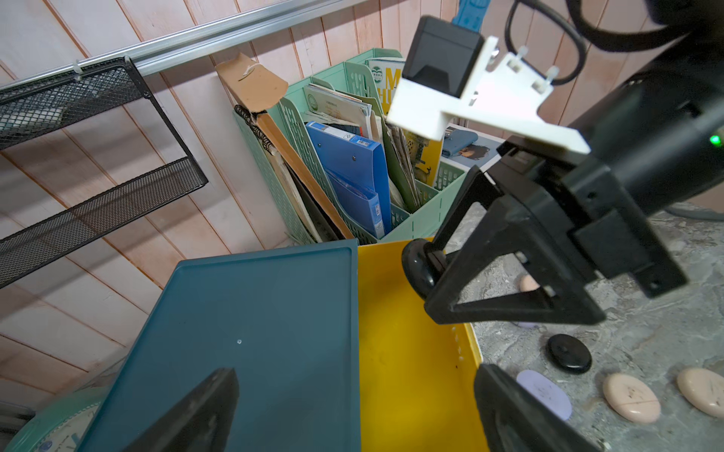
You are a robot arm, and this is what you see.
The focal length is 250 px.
- Relative to the camera, is the spot at (x=175, y=418) nearer than the spot at (x=102, y=37)? Format: JSON
- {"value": true}
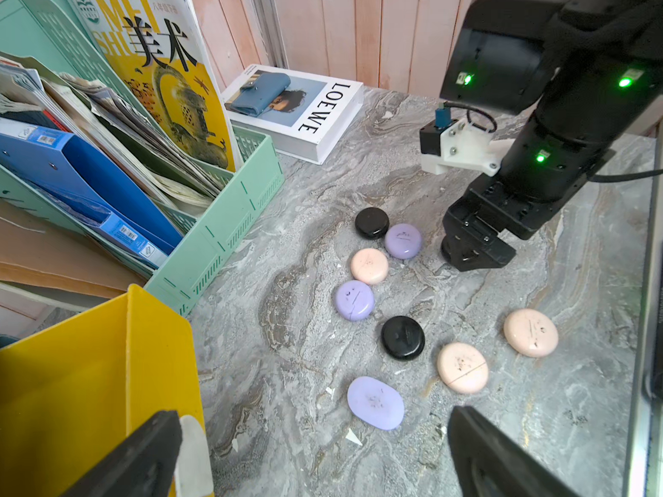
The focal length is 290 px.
- Relative to the camera, is the spot at (x=139, y=367) nearer than the spot at (x=352, y=265)? Format: JSON
- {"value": true}
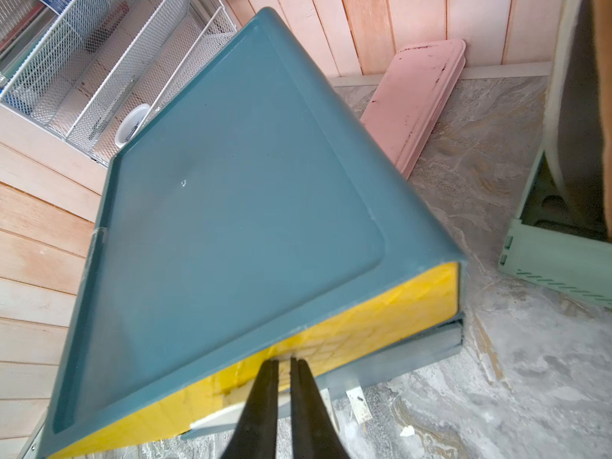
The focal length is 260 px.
- Relative to the camera, is the spot at (x=298, y=379) nearer than the spot at (x=264, y=170)? Format: JSON
- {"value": true}
